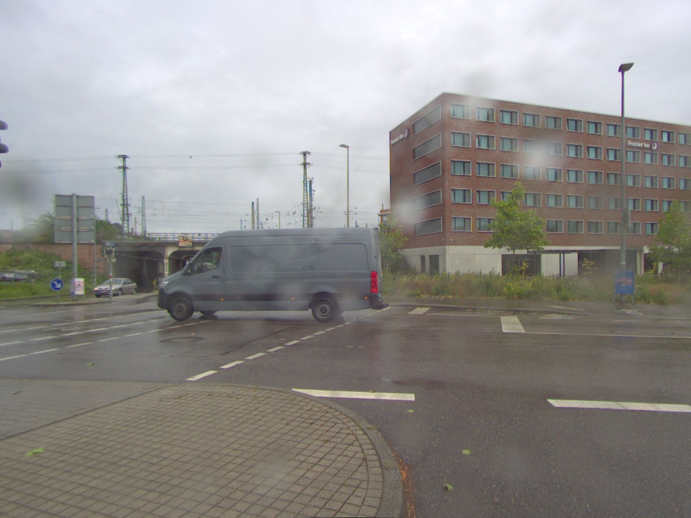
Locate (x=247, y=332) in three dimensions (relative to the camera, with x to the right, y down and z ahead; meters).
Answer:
(-2.79, 2.01, 12.13)

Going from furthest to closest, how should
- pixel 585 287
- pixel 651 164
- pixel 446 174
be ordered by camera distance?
1. pixel 651 164
2. pixel 446 174
3. pixel 585 287

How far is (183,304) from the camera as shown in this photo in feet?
41.1

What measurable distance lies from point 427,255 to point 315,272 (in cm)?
3943

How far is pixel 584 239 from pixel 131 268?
6476 centimetres

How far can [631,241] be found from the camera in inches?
2094

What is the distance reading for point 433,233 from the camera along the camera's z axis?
1905 inches

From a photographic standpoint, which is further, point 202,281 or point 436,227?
point 436,227

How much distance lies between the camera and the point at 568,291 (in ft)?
56.6

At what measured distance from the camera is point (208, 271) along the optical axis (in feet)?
41.0

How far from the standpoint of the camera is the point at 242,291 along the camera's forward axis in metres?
12.3

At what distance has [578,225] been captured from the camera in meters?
52.2

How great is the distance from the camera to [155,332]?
880 centimetres

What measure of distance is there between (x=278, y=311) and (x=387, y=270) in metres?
3.38

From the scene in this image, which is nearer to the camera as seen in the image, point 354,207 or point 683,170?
point 354,207

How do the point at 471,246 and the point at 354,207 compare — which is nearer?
the point at 354,207

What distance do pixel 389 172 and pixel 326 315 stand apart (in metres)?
50.0

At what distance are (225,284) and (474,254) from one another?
3934 centimetres

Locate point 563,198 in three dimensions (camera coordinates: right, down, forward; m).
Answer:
(26.63, -7.10, 51.40)

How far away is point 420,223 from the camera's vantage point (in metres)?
51.4

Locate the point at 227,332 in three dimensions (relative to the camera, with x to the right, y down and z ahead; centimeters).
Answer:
(-337, 202, 1217)

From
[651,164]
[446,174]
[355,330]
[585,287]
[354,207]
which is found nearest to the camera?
[355,330]

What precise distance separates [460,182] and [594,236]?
67.5 feet
